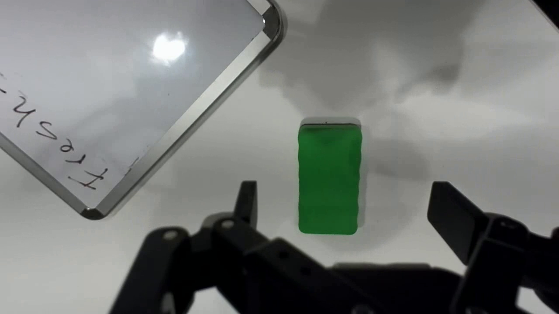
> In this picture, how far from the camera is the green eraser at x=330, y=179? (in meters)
0.286 meters, roughly.
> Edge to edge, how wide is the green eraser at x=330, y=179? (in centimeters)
5.4 centimeters
